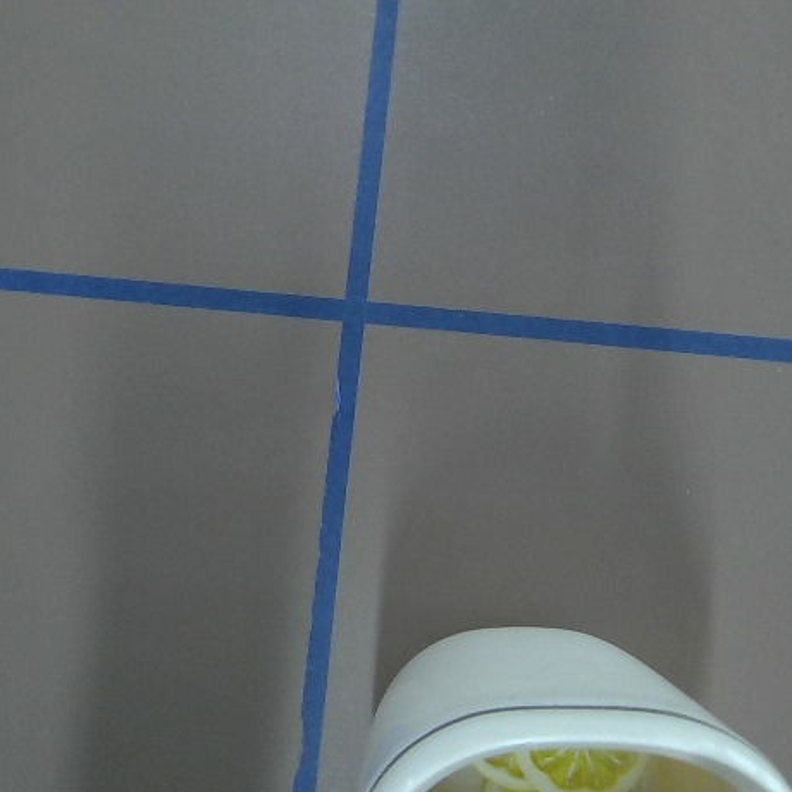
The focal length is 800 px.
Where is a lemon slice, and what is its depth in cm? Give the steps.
Position in the image: (570, 775)
Edge pixels: (527, 778), (637, 778)
Apparent size = 637 − 527 = 110 px
Actual size ≈ 4.6 cm
Distance = focal length × actual size / apparent size = 800 × 4.6 / 110 = 33.5 cm
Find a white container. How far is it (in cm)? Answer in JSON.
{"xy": [486, 693], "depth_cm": 23.9}
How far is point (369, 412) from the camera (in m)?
0.356
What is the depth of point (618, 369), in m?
0.352
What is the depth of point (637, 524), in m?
0.350
